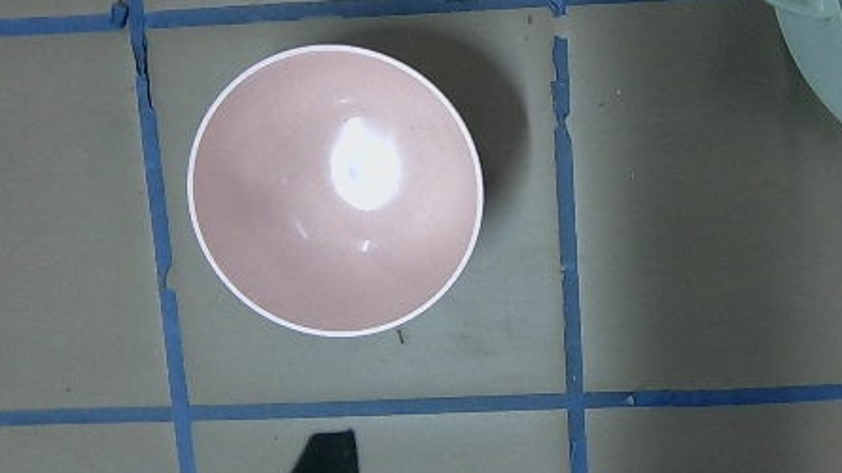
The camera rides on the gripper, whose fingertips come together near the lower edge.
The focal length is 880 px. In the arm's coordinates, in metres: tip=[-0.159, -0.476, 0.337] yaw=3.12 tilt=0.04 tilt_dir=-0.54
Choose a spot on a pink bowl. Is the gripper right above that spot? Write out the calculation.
Pink bowl: at (333, 182)
Going straight down, the gripper lands at: (597, 180)
Offset right in the image ~ -0.151 m
Offset up in the image ~ 0.002 m
Image right, in the arm's axes = (cos(yaw), sin(yaw)) = (cos(3.12), sin(3.12)) = (-1.000, 0.022)
Image up, in the arm's axes = (-sin(yaw), cos(yaw)) = (-0.022, -1.000)
Move = offset right * image right + offset up * image up = -0.151 * (-1.000, 0.022) + 0.002 * (-0.022, -1.000) = (0.151, -0.005) m
New position = tip + move = (-0.159, -0.476) + (0.151, -0.005) = (-0.008, -0.481) m
Length of the move = sqrt(0.151**2 + (-0.005)**2) = 0.151 m
Lined up (within 0.02 m)? 0.151 >= 0.02, so no
